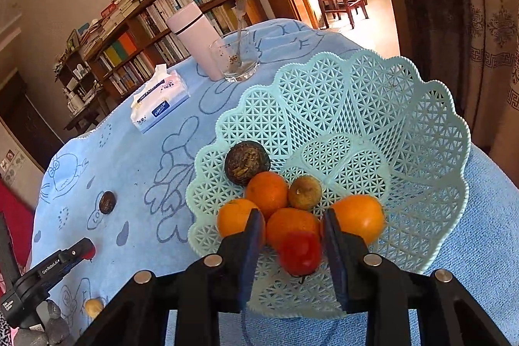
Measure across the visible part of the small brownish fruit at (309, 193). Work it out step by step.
Physical size ≈ 2.6 cm
Edges: (288, 189), (321, 196)
Apparent size = sqrt((321 - 288)^2 + (196 - 189)^2) = 34 px
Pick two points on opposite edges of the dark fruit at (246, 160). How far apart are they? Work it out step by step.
Physical size ≈ 4.1 cm
Edges: (225, 175), (264, 148)
Apparent size = sqrt((264 - 225)^2 + (175 - 148)^2) = 47 px
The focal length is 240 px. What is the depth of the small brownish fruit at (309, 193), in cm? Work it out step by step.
Depth = focal length * physical size / apparent size = 240 * 2.6 / 34 = 18.4 cm
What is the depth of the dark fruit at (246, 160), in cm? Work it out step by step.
Depth = focal length * physical size / apparent size = 240 * 4.1 / 47 = 20.9 cm
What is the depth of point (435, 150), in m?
0.138
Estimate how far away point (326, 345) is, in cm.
11.6
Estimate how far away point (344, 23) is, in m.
2.414
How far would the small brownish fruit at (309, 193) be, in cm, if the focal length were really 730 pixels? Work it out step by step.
Depth = focal length * physical size / apparent size = 730 * 2.6 / 34 = 55.8 cm
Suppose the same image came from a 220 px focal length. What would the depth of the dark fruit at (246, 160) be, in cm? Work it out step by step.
Depth = focal length * physical size / apparent size = 220 * 4.1 / 47 = 19.2 cm
